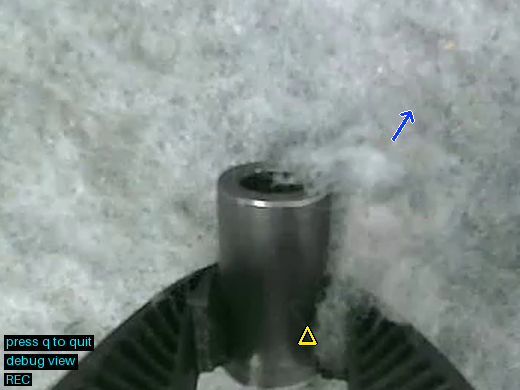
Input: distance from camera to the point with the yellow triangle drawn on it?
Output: approx. 5 inches
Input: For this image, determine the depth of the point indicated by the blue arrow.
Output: approx. 5 inches
